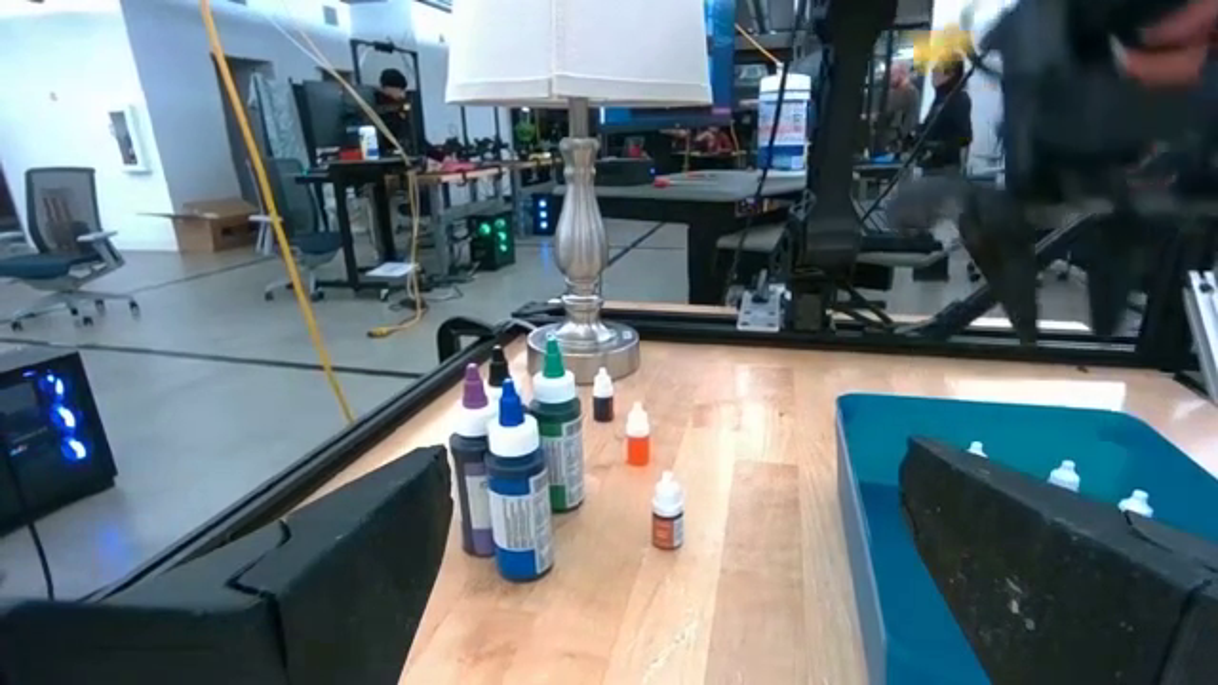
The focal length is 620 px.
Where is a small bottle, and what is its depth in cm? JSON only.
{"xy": [670, 497], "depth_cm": 38.3}
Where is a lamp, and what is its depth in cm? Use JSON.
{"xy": [543, 54], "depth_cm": 47.1}
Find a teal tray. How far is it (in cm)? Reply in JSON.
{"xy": [1034, 436], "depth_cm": 39.7}
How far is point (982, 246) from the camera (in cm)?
34.0
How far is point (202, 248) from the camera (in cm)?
508.6
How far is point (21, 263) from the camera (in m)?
3.54
